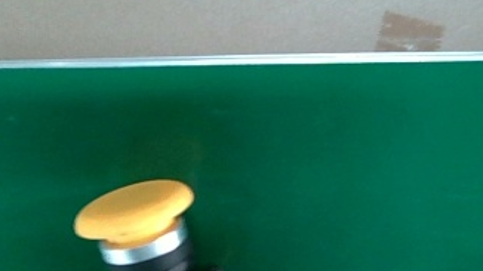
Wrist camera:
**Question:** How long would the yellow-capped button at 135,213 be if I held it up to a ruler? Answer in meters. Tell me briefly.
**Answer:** I make the yellow-capped button at 135,213 about 0.04m.

